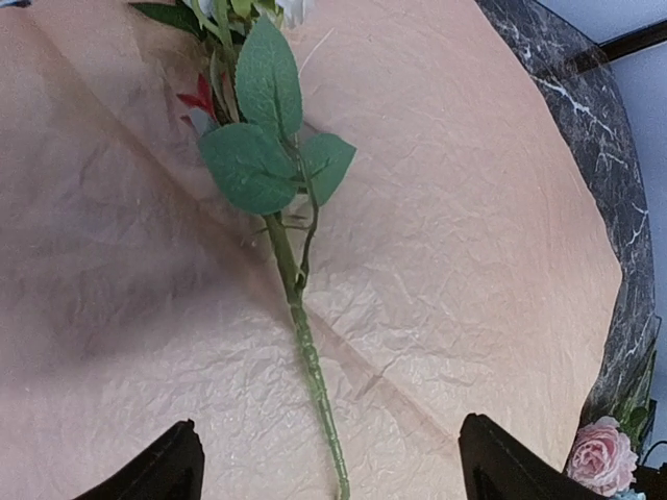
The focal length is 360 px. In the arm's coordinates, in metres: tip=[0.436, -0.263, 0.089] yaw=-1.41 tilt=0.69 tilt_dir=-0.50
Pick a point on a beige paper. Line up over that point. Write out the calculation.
Beige paper: at (466, 278)
Where the gripper would land: (265, 387)
Error right in the image ≈ 0.125 m
Error up in the image ≈ 0.049 m
Image right, in the arm's axes = (cos(yaw), sin(yaw)) = (cos(-1.41), sin(-1.41)) = (0.160, -0.987)
Image up, in the arm's axes = (-sin(yaw), cos(yaw)) = (0.987, 0.160)
Move = error right · image right + error up · image up = 0.125 · (0.160, -0.987) + 0.049 · (0.987, 0.160) = (0.068, -0.116) m
Goal = tip + move = (0.436, -0.263) + (0.068, -0.116) = (0.504, -0.379) m
Distance to move = √(0.068² + (-0.116)²) = 0.134 m
Lined up to begin with (within 0.02 m)? 0.134 ≥ 0.02, so no
